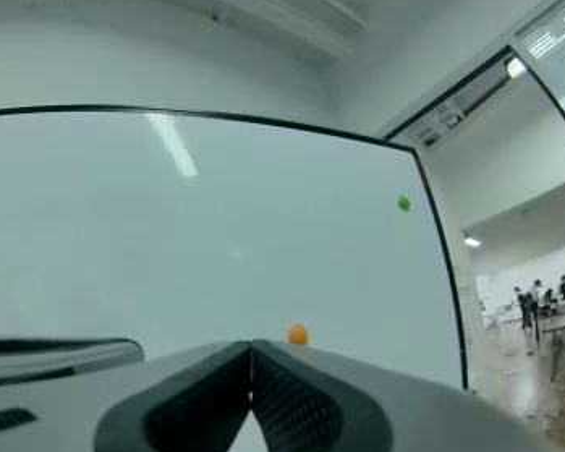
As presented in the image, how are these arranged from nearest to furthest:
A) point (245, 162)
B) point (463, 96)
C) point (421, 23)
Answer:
point (245, 162) < point (421, 23) < point (463, 96)

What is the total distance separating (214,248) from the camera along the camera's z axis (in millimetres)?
350

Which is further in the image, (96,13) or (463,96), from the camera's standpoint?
(463,96)

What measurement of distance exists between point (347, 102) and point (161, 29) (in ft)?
4.53

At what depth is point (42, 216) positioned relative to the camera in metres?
0.28

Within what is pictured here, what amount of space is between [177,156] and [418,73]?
4.924 feet

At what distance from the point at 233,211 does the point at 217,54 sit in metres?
1.51

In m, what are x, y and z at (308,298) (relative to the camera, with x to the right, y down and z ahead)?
(0.040, 0.111, 0.366)

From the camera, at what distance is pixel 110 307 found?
0.899 feet

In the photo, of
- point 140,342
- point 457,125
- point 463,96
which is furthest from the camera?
point 457,125

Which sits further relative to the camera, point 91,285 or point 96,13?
point 96,13

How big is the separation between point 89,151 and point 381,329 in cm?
58.1

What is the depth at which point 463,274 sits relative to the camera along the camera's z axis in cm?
215.4

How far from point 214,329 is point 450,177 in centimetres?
322.3

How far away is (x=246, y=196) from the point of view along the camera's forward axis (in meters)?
0.40

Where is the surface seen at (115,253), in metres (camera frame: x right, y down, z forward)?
(-0.235, 0.041, 0.300)

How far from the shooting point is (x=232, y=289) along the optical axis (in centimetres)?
33.7

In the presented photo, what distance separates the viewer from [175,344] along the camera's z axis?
0.29 m

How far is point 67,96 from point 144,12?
0.93 meters

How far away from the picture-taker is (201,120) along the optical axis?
0.43 m

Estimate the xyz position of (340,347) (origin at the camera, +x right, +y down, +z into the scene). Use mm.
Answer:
(91, 184, 352)

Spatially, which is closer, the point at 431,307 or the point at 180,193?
the point at 180,193

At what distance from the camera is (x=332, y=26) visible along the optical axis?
1.65 meters
